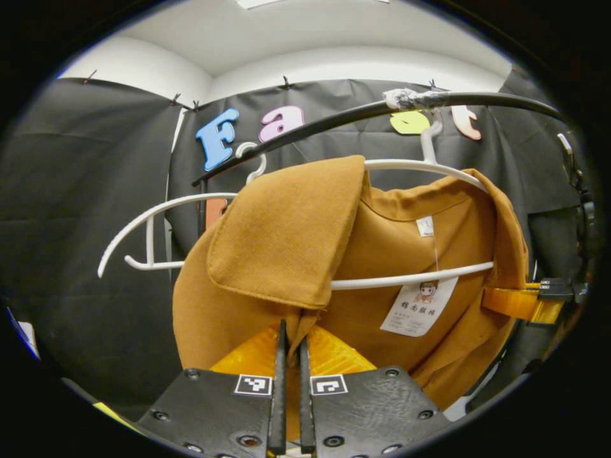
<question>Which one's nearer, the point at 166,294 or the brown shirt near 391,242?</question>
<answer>Closer: the brown shirt near 391,242</answer>
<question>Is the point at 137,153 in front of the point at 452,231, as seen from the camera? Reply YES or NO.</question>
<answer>NO</answer>
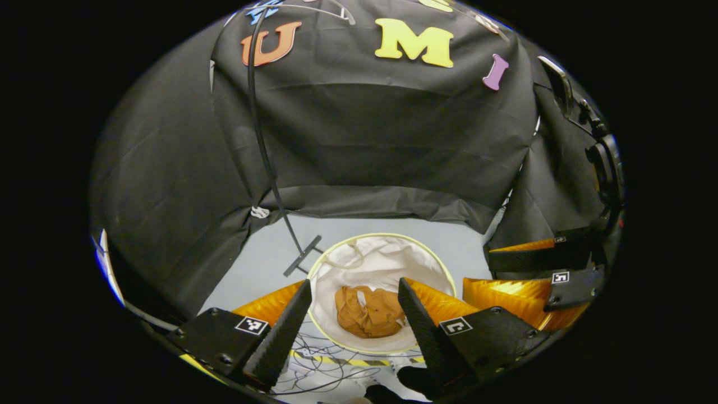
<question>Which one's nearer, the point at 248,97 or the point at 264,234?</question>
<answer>Closer: the point at 248,97</answer>
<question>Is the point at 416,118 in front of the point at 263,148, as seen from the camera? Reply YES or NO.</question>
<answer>NO</answer>
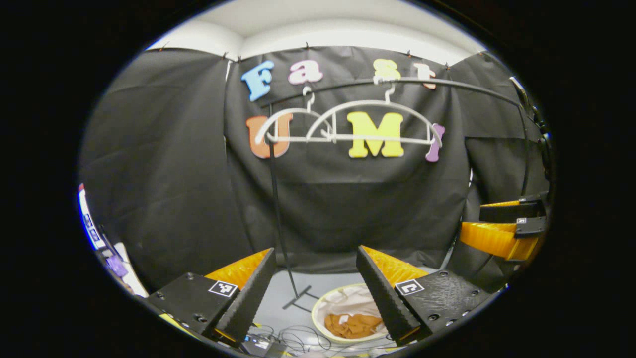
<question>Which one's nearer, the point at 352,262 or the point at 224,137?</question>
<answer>Closer: the point at 224,137</answer>
